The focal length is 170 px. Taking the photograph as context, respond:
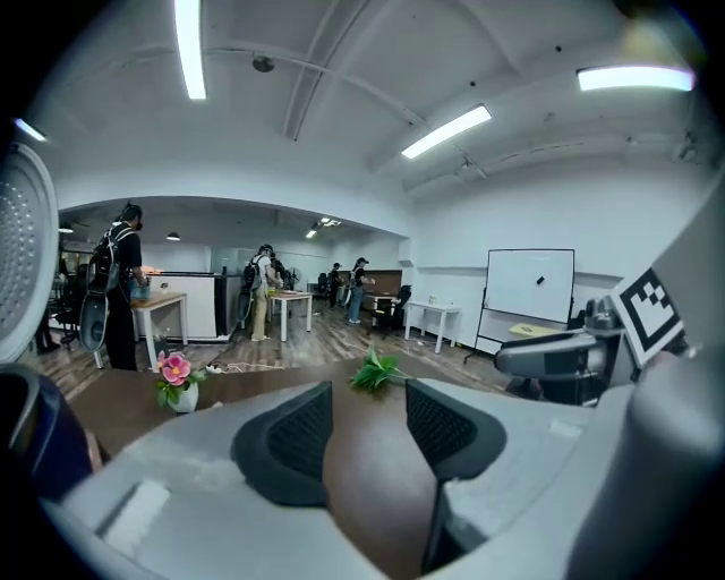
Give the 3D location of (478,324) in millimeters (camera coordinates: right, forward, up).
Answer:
(1821, 2552, -463)

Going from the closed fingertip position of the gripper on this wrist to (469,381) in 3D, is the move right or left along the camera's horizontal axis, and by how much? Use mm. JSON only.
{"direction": "right", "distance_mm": 1183}

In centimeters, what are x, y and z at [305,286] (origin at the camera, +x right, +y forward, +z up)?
(-211.8, 547.4, 35.4)

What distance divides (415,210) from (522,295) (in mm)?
2767

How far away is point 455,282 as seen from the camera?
2.902 metres

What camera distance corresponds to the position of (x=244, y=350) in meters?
1.940

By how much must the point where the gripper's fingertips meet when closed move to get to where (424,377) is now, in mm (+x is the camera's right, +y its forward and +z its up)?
(184, 440, -230)

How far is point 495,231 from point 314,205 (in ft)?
9.462

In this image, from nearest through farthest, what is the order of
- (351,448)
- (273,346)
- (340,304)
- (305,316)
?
(351,448) → (273,346) → (305,316) → (340,304)

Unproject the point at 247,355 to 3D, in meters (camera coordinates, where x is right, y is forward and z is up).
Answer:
(-1.544, 1.847, -0.744)

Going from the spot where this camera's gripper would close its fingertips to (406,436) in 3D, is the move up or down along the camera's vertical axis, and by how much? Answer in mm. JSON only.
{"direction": "down", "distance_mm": 247}

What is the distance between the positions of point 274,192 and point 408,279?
10.135 ft

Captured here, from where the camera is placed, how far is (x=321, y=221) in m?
4.911

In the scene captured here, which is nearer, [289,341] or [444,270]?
[289,341]

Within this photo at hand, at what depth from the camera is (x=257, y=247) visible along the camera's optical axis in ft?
16.011

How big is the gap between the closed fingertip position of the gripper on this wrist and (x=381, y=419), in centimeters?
34.1

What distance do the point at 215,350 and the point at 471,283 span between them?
13.007 ft

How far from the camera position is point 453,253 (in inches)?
112.26

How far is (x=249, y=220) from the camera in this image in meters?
4.601

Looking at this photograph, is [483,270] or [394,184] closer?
[483,270]

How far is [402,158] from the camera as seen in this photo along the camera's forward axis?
239.4 cm

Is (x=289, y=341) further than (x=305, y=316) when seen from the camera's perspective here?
No

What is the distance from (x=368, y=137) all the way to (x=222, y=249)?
558.1 cm

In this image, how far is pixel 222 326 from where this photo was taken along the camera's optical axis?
2.049m

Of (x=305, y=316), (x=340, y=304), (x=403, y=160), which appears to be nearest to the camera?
(x=403, y=160)

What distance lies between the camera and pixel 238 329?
8.628 ft

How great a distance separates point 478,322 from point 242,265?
678.9 cm
